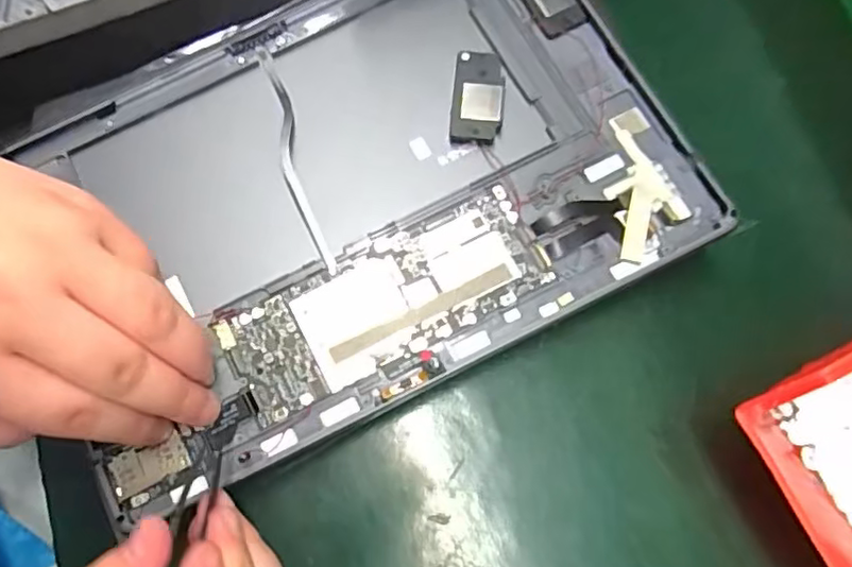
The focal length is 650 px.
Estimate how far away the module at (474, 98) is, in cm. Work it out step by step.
Edge pixels: (483, 52), (475, 145)
Real size ≈ 3.8 cm
Size in pixels = sqrt((483 - 475)^2 + (145 - 52)^2) = 93 px
Depth = focal length * real size / size in pixels = 650 * 3.8 / 93 = 26.6 cm
